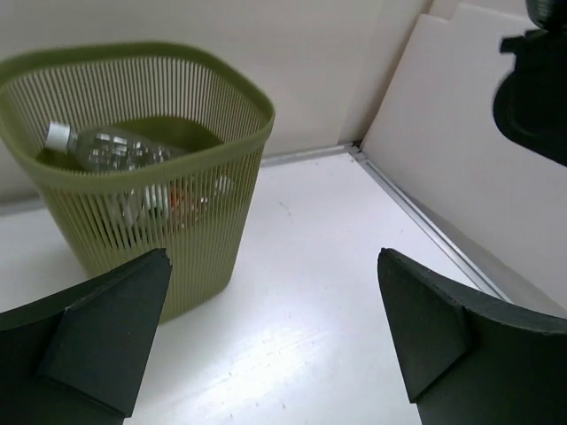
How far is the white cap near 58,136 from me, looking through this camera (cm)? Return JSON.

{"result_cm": 40.1}

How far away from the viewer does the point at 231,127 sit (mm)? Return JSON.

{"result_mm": 460}

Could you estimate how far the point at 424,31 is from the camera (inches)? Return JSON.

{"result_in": 29.2}

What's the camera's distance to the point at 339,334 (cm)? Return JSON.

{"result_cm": 53.3}

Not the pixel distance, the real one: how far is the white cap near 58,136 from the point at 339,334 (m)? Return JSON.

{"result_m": 0.463}

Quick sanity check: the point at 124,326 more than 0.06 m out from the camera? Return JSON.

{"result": true}

